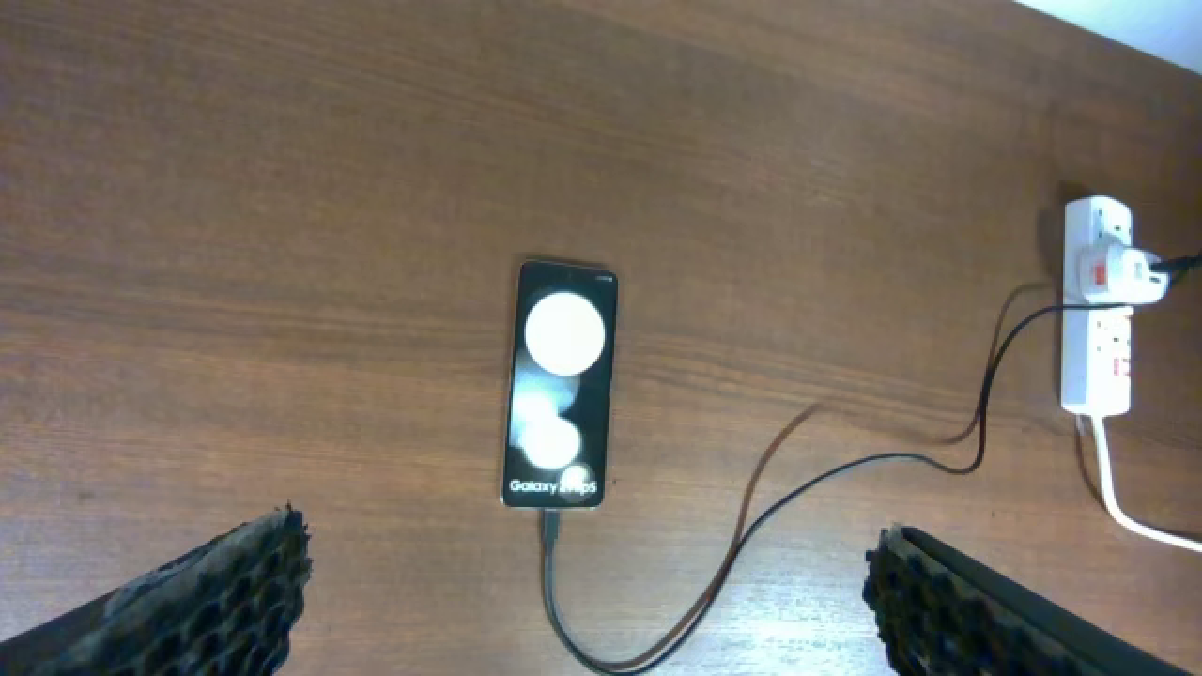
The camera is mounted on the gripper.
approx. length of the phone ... 0.167 meters
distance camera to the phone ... 0.420 meters
